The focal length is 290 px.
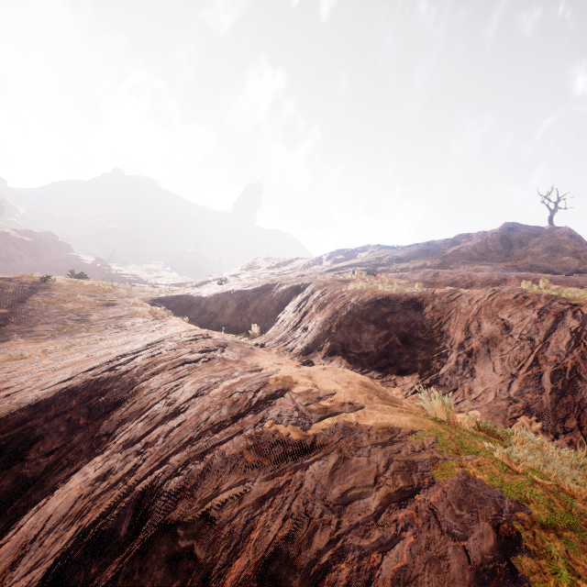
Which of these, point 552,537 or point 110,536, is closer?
point 552,537

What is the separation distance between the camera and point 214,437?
8.99 feet

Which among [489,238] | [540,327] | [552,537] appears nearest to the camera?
[552,537]

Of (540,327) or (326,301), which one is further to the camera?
(326,301)

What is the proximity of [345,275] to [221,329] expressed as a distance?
666 centimetres

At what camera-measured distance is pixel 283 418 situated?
2752 millimetres

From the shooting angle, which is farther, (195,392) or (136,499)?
(195,392)

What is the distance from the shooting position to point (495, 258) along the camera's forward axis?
24469 millimetres

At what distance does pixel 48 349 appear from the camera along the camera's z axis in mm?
8750

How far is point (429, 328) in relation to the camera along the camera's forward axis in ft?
24.4

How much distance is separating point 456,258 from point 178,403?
25941 millimetres

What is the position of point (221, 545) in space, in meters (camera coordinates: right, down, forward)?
(-0.47, 1.66, 1.94)

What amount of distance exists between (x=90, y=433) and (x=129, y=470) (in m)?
1.52

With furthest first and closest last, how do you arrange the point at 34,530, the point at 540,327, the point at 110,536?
the point at 540,327
the point at 34,530
the point at 110,536

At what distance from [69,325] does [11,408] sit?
9.13 meters

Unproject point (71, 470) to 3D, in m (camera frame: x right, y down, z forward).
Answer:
(-2.58, 2.05, 3.41)

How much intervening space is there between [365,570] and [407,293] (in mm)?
8276

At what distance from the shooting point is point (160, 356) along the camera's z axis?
16.5ft

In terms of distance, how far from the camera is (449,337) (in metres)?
6.77

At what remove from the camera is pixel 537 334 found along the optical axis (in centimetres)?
552

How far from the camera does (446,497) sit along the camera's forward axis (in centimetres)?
200

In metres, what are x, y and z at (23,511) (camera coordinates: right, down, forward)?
(-2.87, 2.31, 3.12)

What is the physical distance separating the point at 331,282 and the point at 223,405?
979 cm
